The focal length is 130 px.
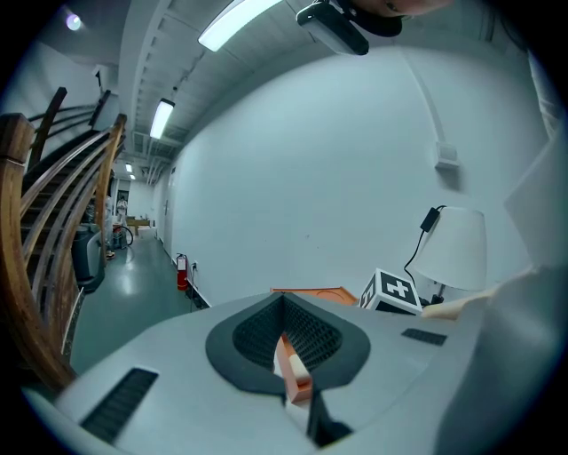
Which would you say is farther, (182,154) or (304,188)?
(182,154)

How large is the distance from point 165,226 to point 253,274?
283.3cm

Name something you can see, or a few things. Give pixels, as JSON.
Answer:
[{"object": "small orange-and-white makeup stick", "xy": [293, 376]}]

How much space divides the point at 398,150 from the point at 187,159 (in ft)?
8.000

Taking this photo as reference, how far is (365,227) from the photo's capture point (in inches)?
17.73

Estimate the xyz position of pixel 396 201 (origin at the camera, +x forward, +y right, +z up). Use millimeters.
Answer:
(390, 396, 92)

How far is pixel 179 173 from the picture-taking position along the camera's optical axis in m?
1.865

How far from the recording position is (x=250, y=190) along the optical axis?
0.800 metres

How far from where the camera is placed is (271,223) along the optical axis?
69.9 cm

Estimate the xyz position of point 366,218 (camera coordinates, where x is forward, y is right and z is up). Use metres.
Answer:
(0.450, 0.301, 0.034)

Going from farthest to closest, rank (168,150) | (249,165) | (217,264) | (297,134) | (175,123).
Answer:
1. (168,150)
2. (175,123)
3. (217,264)
4. (249,165)
5. (297,134)

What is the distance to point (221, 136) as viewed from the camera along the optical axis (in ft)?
3.615

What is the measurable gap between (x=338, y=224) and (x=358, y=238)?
93 mm

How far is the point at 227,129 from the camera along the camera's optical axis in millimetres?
1046

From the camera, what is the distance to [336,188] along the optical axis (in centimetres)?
51.4

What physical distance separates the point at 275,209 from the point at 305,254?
0.276 metres

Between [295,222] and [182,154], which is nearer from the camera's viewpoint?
[295,222]

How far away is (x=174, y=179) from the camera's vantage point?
2.071m
